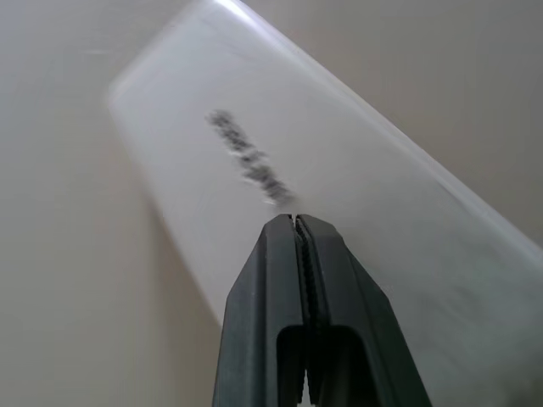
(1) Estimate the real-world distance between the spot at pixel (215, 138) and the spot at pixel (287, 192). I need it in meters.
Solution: 0.035 meters.
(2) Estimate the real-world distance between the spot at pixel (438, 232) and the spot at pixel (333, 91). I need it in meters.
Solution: 0.054 meters.
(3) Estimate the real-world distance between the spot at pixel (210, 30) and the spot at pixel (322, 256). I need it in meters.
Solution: 0.105 meters.
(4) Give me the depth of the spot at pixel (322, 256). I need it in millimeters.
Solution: 70 millimeters.
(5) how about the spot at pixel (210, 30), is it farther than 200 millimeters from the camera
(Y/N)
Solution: N.
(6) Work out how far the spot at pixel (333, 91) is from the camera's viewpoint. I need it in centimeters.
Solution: 10.7 centimeters.
